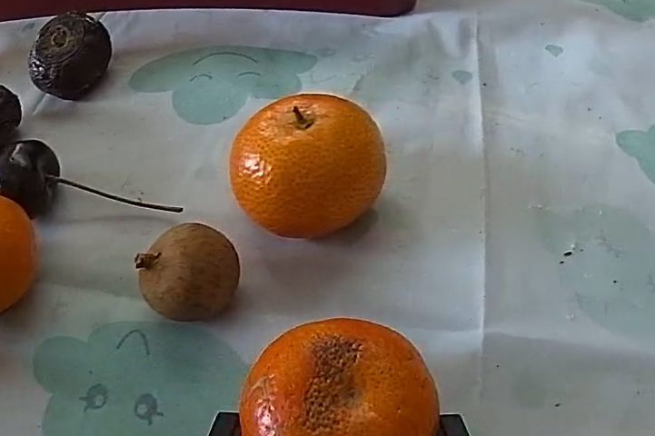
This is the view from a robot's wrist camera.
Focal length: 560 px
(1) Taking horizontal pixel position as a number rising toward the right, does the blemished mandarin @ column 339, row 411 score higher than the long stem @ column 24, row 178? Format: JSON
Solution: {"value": "yes"}
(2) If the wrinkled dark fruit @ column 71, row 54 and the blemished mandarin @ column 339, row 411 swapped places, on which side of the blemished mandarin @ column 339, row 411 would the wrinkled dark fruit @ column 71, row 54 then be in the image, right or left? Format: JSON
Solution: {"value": "right"}
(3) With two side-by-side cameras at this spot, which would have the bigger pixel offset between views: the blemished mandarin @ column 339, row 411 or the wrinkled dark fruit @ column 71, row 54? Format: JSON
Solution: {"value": "the blemished mandarin"}
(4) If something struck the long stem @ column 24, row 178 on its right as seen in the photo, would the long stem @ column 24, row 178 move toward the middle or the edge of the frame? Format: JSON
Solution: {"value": "the edge"}
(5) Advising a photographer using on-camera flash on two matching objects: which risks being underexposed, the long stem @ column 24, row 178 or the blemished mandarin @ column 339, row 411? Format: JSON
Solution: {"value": "the long stem"}
